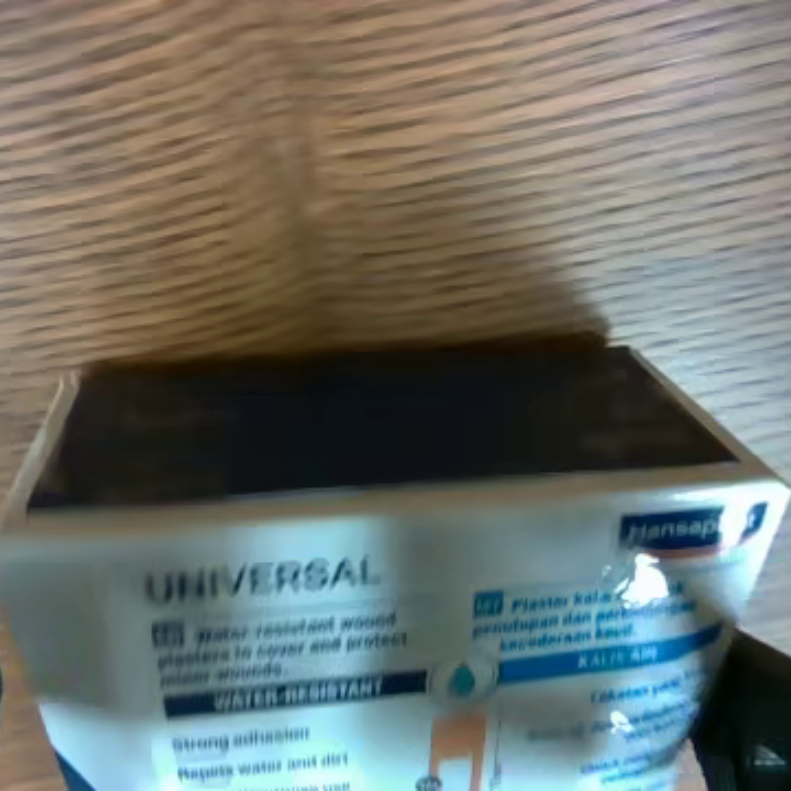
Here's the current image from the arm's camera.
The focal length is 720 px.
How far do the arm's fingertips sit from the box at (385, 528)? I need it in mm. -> 36
